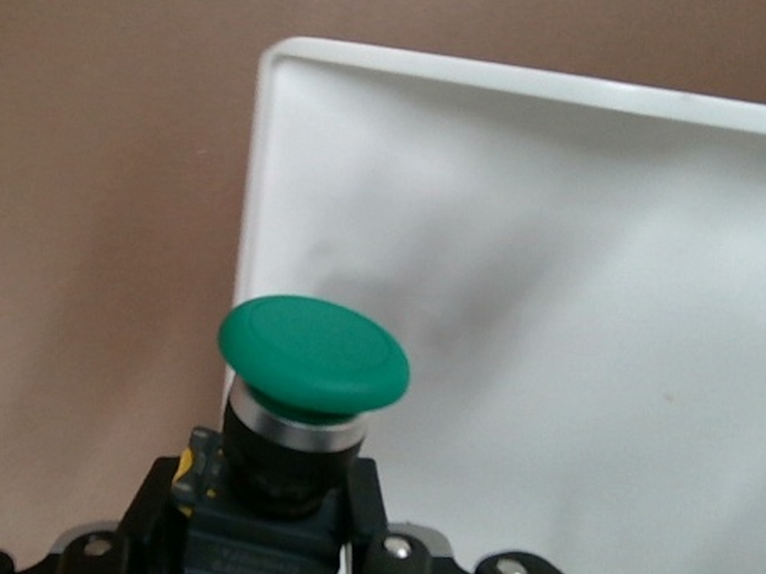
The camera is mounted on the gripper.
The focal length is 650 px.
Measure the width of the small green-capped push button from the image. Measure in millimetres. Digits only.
36

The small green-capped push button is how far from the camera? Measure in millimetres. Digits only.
127

